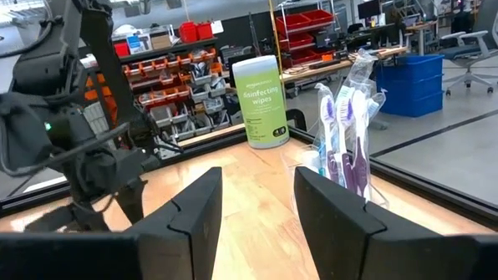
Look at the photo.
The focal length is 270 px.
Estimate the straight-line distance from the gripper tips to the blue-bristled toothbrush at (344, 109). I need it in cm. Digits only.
19.9
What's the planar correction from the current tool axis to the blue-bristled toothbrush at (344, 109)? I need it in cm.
10.4 right and 2.1 down
